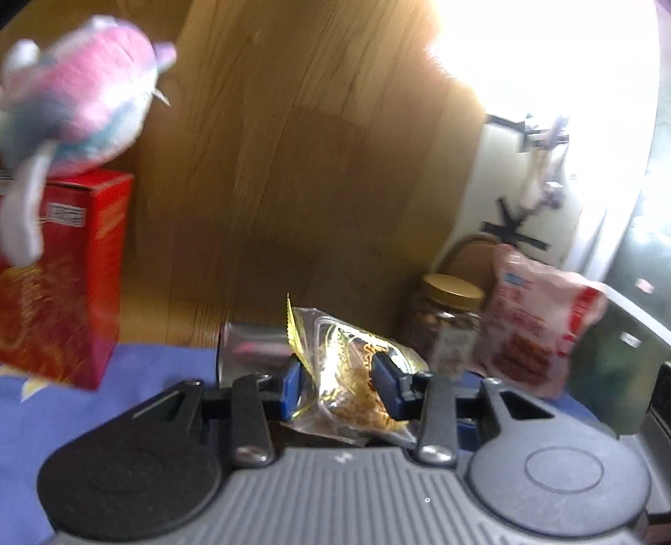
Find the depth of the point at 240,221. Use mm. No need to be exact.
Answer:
339 mm
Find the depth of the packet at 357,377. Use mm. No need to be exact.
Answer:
137 mm
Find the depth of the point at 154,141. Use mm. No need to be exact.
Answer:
265 mm
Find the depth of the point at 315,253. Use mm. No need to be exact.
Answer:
388 mm
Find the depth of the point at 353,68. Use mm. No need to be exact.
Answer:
288 mm
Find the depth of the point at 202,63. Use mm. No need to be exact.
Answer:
242 mm
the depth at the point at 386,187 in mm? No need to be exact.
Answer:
370 mm
